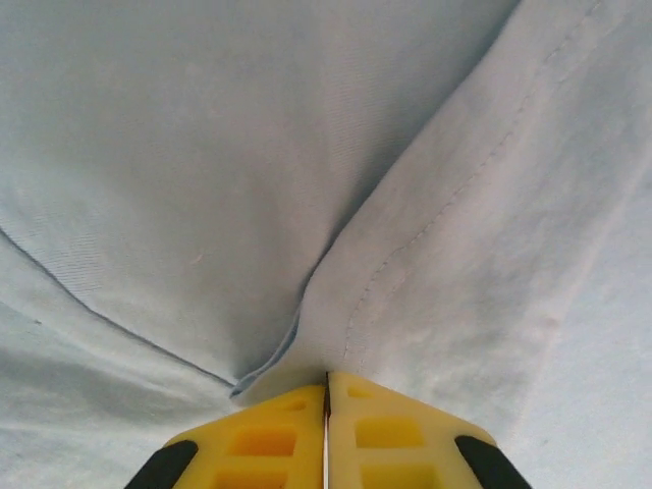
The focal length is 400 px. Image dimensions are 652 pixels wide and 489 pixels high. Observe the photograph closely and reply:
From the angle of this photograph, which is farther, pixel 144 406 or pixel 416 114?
pixel 144 406

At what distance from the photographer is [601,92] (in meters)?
0.087

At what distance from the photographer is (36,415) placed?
0.336 ft

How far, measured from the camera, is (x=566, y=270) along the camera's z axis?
108mm

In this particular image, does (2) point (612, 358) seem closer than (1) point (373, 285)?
No

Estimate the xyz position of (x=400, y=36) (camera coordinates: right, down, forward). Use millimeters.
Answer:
(15, -40, 76)

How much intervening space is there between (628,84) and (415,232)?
0.056 m

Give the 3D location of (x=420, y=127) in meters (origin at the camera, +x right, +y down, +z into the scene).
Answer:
(0.021, -0.025, 0.084)

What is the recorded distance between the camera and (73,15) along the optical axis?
0.067 meters

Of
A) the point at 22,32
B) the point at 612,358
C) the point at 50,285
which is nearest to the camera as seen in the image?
the point at 22,32

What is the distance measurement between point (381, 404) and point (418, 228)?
0.039m

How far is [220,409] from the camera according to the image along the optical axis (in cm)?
11.0

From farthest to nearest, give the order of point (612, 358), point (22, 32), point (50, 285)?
point (612, 358) > point (50, 285) > point (22, 32)

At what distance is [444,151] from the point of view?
8.6 cm

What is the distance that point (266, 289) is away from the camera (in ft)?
0.317

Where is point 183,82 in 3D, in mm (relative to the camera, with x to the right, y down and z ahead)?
(-25, -30, 74)

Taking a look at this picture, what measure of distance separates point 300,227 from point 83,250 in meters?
0.047

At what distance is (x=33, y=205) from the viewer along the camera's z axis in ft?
0.261

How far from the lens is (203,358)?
103mm

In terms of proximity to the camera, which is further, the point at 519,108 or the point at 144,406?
the point at 144,406

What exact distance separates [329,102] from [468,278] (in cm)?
5.6

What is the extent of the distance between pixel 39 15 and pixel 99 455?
10.9cm

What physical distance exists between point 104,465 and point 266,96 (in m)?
0.112
